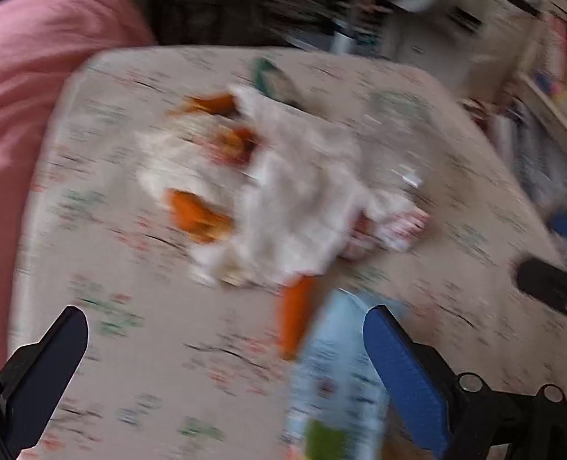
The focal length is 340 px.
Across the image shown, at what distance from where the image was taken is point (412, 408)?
0.082 m

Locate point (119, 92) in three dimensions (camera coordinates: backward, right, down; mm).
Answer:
(-302, -163, -142)

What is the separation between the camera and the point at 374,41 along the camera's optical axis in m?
1.163

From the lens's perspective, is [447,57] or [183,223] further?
[447,57]

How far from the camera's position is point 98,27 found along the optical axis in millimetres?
371

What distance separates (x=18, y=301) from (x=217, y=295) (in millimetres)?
131

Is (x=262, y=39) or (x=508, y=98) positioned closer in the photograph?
(x=508, y=98)

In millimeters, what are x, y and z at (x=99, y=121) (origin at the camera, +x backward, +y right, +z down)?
(-272, -167, -101)

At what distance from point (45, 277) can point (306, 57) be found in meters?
0.390

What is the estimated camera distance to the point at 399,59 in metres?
1.055

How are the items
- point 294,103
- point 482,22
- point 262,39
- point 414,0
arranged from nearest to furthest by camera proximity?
point 294,103 → point 414,0 → point 482,22 → point 262,39

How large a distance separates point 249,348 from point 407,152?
168mm

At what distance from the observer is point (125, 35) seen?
16.32 inches

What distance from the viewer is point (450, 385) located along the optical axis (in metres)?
0.075

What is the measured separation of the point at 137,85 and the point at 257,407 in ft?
1.046

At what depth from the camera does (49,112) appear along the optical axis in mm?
264

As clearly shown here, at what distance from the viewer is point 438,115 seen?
0.398 m

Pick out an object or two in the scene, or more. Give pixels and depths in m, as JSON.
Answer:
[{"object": "light blue wrapper", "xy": [338, 403], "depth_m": 0.148}]
